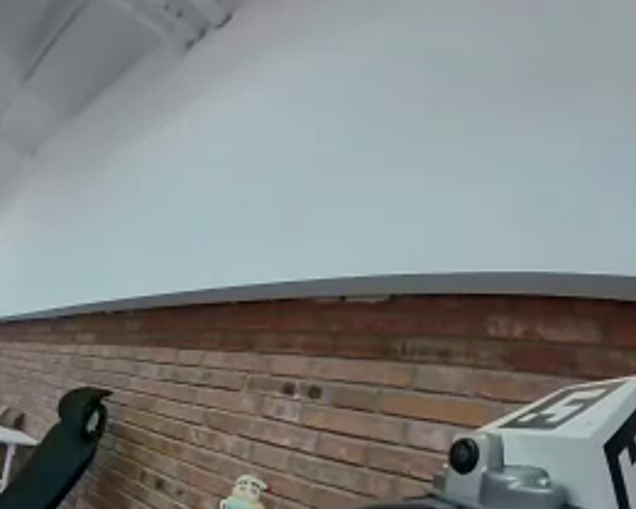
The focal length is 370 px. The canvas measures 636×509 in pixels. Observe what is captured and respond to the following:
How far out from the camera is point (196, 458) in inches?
35.21

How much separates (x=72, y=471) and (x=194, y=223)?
2.718 ft

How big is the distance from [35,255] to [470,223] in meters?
2.234

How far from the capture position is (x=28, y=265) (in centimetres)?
187.3

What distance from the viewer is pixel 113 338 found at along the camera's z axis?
1325mm

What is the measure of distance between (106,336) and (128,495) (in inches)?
27.57

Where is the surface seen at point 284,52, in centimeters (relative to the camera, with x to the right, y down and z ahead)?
(-8.1, -71.6, 134.9)

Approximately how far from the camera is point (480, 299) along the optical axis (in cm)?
80.8

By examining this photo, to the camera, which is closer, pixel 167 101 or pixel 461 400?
pixel 461 400

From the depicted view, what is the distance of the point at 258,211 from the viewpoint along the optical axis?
1033 millimetres

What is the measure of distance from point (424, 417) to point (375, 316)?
0.254 metres

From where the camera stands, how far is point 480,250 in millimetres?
721

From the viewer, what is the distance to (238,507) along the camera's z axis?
649 millimetres

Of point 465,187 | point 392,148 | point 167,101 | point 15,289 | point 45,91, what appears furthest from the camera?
point 45,91

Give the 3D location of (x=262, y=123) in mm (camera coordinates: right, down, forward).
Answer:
(-155, -413, 1209)

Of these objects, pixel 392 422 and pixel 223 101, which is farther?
pixel 223 101

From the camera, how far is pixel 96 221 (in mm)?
1547

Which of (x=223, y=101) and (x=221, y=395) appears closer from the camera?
(x=221, y=395)

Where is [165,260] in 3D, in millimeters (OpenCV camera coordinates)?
(-479, 1, 1144)

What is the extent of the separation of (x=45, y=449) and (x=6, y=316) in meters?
1.441

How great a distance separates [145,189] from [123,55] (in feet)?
4.739

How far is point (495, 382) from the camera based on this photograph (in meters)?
0.714

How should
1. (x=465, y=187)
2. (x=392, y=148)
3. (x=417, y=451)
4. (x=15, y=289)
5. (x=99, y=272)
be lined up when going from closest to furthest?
(x=417, y=451)
(x=465, y=187)
(x=392, y=148)
(x=99, y=272)
(x=15, y=289)
